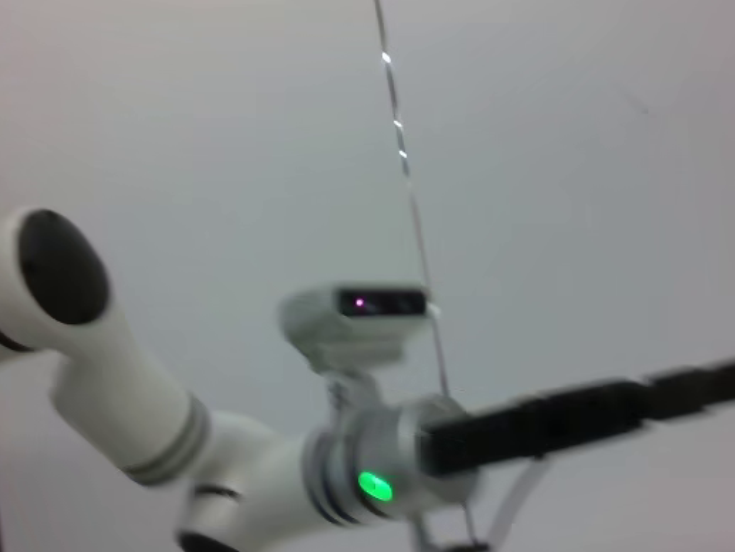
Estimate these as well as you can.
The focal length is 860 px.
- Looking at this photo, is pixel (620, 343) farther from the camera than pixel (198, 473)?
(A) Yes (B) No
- (A)
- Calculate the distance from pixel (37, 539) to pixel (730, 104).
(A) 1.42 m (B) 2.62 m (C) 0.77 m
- (C)
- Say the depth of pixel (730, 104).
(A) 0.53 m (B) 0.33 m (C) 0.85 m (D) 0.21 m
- (C)
